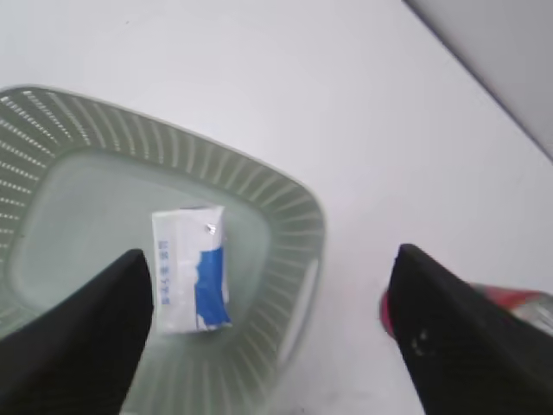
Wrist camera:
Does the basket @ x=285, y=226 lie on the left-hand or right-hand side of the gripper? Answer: Right.
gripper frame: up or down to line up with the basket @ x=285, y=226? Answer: Down.
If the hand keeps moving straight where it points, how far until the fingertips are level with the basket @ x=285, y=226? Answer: 185 mm.
